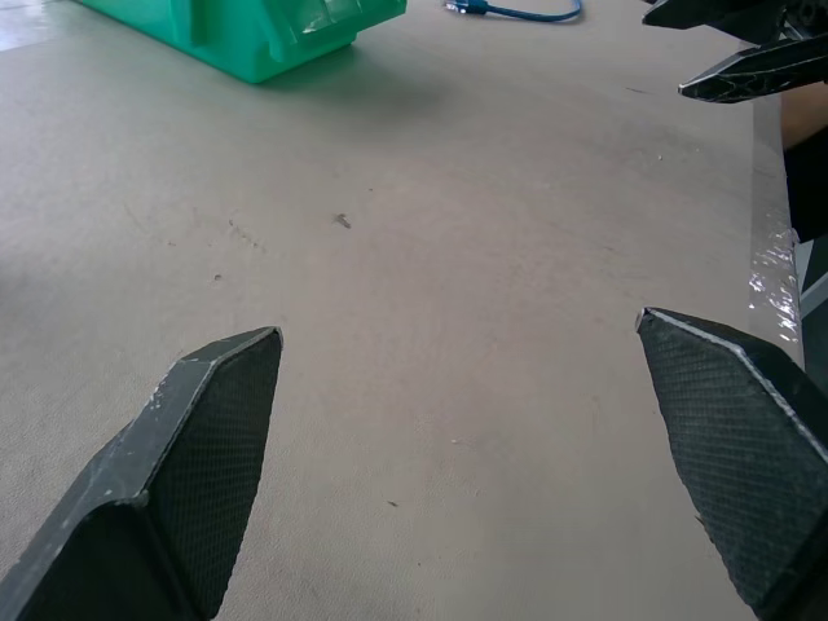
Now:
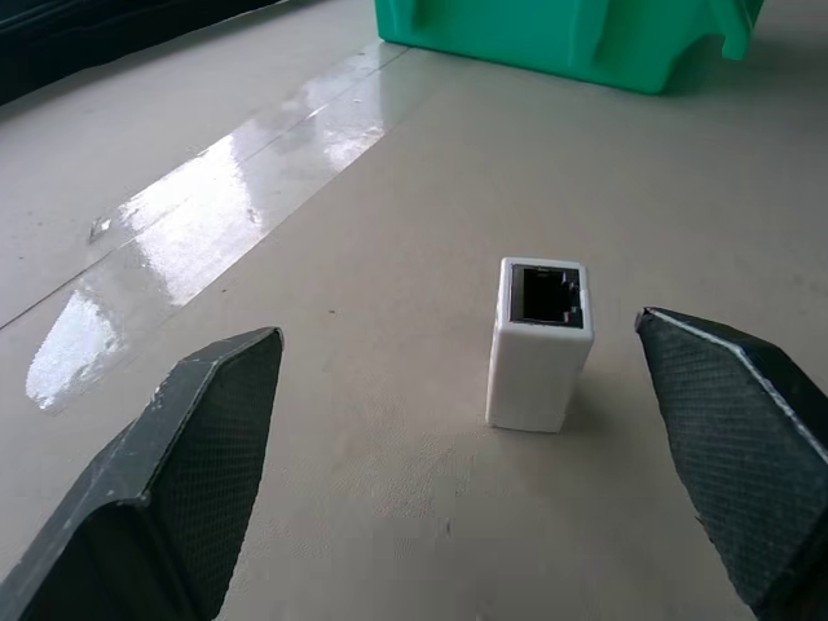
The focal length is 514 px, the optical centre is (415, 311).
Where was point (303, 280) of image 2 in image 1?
out of view
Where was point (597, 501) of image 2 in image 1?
out of view
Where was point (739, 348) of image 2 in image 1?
on the gripper
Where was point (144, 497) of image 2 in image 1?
on the gripper
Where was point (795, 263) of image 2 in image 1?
[235, 228]
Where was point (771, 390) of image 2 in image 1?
on the gripper
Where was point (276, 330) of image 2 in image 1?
on the gripper
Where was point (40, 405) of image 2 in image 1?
out of view
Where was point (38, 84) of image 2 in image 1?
out of view
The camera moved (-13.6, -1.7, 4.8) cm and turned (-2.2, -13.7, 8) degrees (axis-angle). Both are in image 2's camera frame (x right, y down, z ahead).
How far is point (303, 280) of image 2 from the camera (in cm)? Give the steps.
In image 1: out of view, so can't triangulate
Depth ≈ 16.0 cm
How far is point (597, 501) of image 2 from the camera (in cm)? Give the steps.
In image 1: out of view, so can't triangulate
Depth ≈ 10.4 cm
